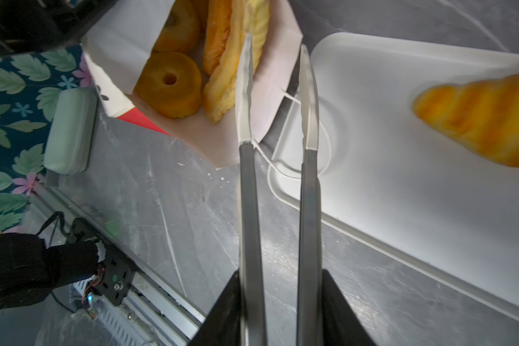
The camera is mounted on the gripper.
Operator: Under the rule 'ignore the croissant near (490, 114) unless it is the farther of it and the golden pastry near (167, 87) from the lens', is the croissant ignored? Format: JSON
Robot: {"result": "yes"}
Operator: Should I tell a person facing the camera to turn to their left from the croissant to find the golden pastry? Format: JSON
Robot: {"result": "no"}
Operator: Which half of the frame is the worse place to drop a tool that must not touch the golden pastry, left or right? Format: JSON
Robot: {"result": "left"}
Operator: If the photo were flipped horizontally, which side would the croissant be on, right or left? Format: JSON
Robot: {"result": "left"}
